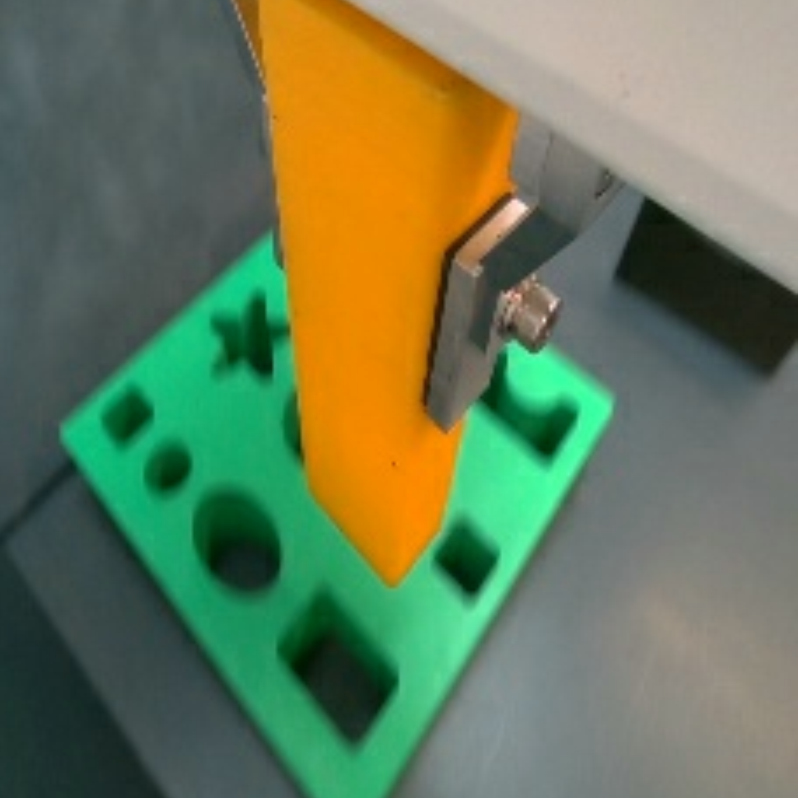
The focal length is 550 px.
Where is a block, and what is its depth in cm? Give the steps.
Pixel: (197, 449)
Opposite edges: (96, 392), (488, 623)
Apparent size = √((488 − 96)² + (623 − 392)²) = 455 px
True size ≈ 23.9 cm
Distance from the camera = focal length × true size / apparent size = 550 × 23.9 / 455 = 28.9 cm
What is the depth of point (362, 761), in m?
0.24
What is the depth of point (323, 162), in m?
0.12
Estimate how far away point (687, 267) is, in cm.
38.2
